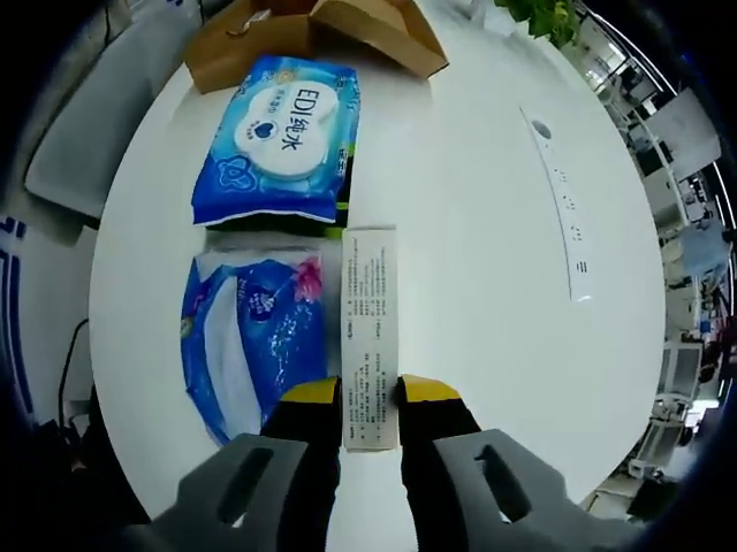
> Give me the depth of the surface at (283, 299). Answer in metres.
About 0.123 metres from the camera.
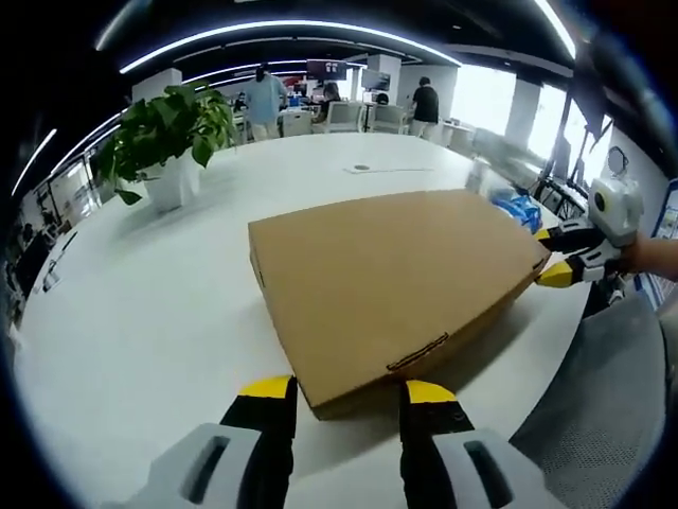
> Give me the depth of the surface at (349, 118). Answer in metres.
About 2.203 metres from the camera.
